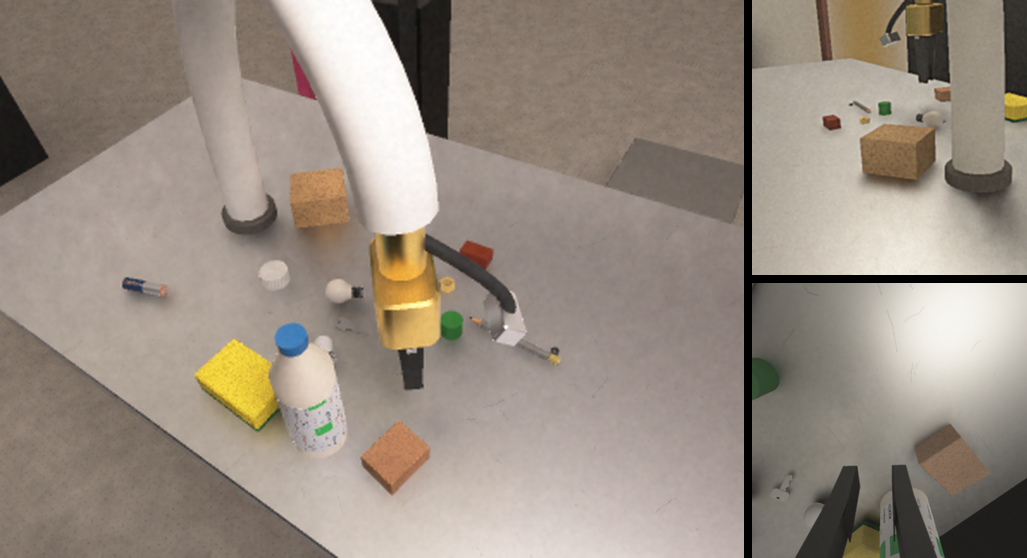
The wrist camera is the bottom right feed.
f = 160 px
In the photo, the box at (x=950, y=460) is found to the right of the gripper.
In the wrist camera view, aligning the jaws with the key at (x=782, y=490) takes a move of 4.7 inches to the left and 3.0 inches down.
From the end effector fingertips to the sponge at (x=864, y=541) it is 5.9 inches.
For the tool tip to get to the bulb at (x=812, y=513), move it 3.2 inches to the left, 3.9 inches down and 1.3 inches forward.
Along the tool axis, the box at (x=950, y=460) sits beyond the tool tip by 1.3 inches.
